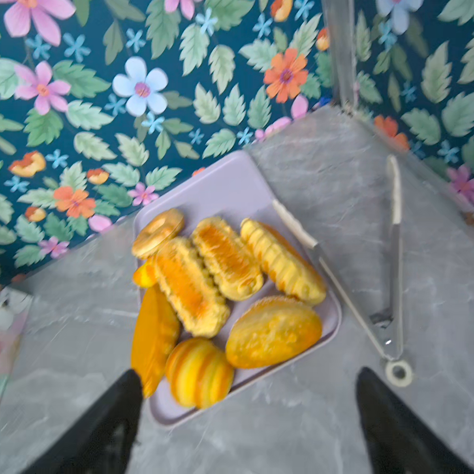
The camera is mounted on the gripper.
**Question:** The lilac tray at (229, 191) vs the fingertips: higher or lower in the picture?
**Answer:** The lilac tray at (229, 191) is higher in the picture.

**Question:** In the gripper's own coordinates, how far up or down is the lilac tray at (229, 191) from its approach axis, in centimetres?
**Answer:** In the gripper's own frame, the vertical correction needed to align with the lilac tray at (229, 191) is 8.1 cm down.

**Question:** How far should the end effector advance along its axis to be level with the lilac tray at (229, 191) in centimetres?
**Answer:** The gripper's remaining advance to be level with the lilac tray is 42.0 cm.

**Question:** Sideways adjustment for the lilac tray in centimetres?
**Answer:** To be in line with the lilac tray, the fingertips should slide 2.6 cm left.

